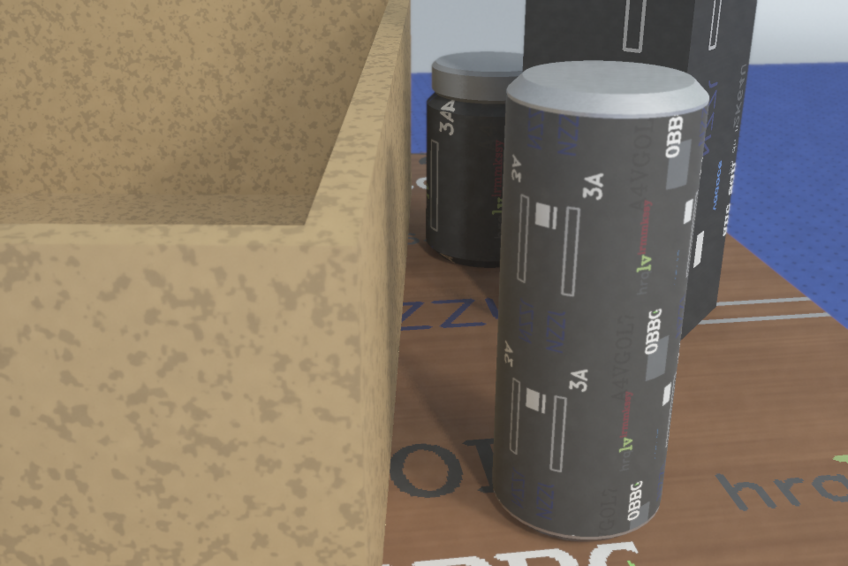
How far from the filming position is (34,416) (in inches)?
7.57

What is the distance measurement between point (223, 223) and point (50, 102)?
0.132 meters

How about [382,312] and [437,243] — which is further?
[437,243]

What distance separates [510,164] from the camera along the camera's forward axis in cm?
25.5

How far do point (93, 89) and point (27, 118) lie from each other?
45 millimetres

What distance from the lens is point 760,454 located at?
1.078 ft

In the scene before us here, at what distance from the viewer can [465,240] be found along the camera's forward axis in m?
0.473

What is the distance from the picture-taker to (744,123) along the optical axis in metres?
3.919

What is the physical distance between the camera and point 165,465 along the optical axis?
19.7 centimetres

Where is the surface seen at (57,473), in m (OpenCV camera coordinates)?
(-0.076, 0.039, 0.198)

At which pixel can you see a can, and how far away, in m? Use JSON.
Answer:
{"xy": [593, 290], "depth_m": 0.249}

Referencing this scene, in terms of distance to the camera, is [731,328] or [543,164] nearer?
[543,164]

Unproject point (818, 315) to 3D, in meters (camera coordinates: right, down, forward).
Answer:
(0.178, 0.015, 0.432)

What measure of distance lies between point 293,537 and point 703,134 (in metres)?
0.143

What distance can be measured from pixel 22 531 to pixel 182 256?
0.247ft

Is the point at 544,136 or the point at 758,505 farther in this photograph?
the point at 758,505

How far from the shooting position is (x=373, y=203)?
225mm

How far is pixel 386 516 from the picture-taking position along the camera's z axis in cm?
29.6
